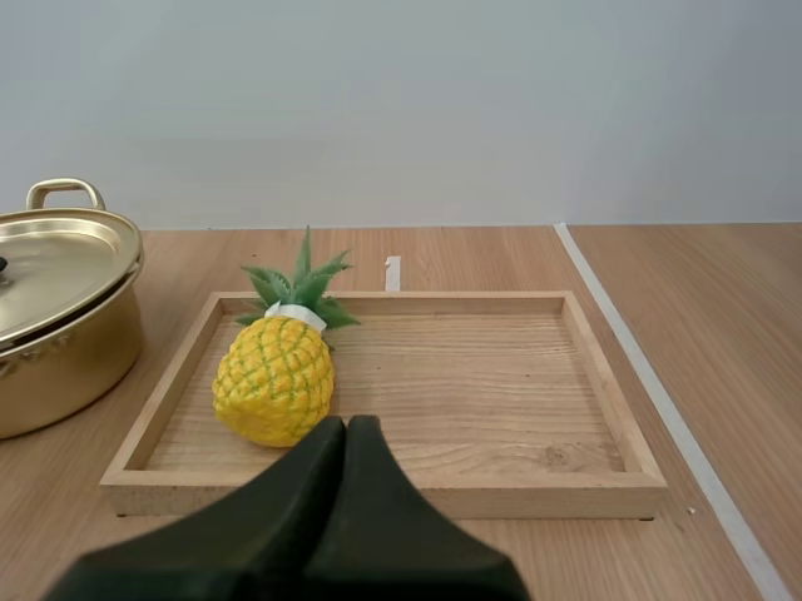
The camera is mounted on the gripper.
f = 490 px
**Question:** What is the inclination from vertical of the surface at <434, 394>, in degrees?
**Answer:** 89

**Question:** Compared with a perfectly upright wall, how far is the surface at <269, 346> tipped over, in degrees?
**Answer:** 86

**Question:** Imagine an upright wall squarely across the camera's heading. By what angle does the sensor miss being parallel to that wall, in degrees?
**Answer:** 35

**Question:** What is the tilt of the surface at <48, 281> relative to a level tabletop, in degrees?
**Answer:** 9

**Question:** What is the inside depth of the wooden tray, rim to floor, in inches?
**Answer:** 0.6

